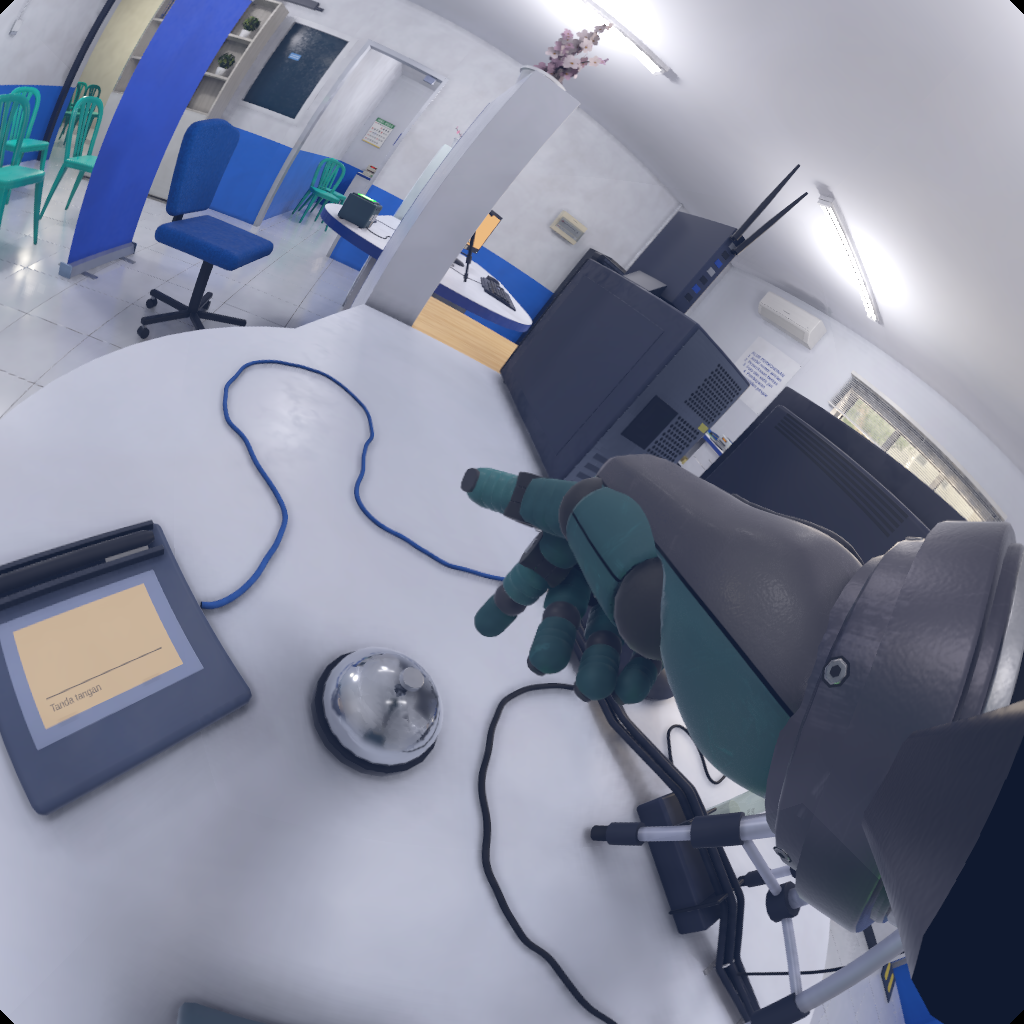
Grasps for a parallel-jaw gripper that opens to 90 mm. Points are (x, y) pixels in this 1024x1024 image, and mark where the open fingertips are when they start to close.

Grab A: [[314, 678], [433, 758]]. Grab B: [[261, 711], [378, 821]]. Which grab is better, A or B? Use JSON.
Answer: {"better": "A", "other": "misses"}

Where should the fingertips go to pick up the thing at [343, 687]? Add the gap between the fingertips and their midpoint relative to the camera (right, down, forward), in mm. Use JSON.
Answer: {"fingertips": [[341, 650], [425, 763]], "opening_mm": 90, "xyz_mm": [-81, 122, 241]}

